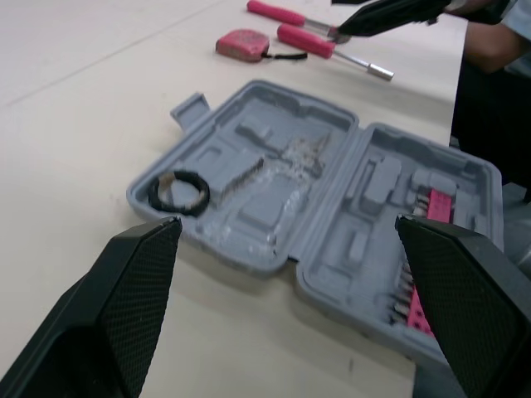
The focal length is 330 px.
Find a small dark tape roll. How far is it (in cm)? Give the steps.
Location: (197, 206)
Edge pixels: (149, 187), (209, 197)
Size in the image = √((209 - 149)² + (197 - 187)²) = 61 px
True size ≈ 4.4 cm
Distance from the camera = focal length · true size / size in the image = 330 · 4.4 / 61 = 23.8 cm
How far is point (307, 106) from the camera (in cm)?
31.8
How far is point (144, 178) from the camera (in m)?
0.236
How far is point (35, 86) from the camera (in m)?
0.332
